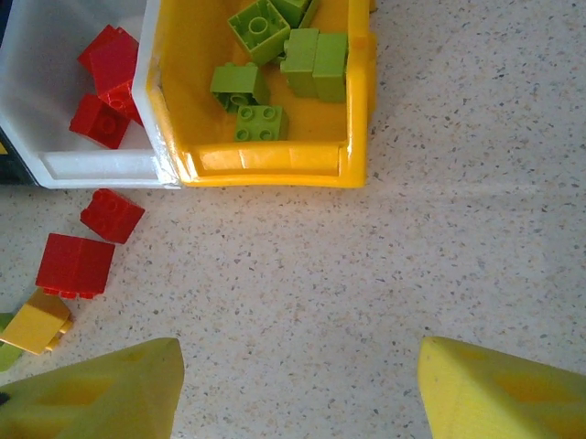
**Which way should a virtual pan shift the view, right or left, so that the yellow bin at pixel (188, 40) drifts toward the centre?**
left

**Suppose a camera move to centre the white bin at pixel (43, 80) is too large. Which side of centre will the white bin at pixel (43, 80) end up on, right or left?**
right

**Suppose the left side of the image were blacked out. Would the part of the white bin at pixel (43, 80) be hidden?**
yes

